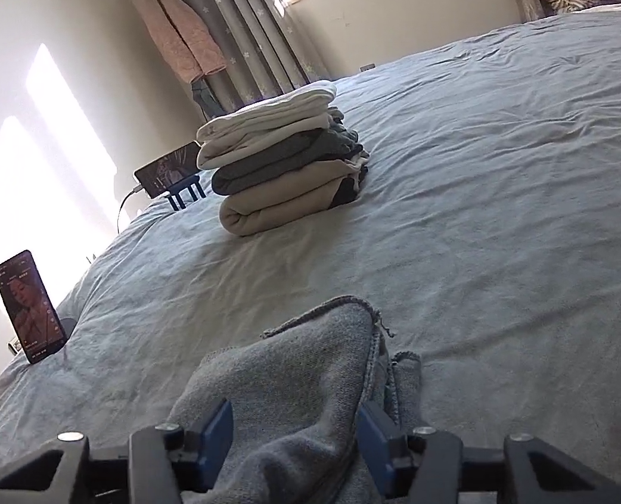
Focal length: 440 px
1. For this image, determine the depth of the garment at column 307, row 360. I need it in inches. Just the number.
8.1
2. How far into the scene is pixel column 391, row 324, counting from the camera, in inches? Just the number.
12.4
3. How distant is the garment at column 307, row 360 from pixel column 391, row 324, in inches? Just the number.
4.9
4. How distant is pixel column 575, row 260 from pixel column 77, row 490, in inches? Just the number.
12.6
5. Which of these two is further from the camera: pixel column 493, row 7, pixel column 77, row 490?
pixel column 493, row 7
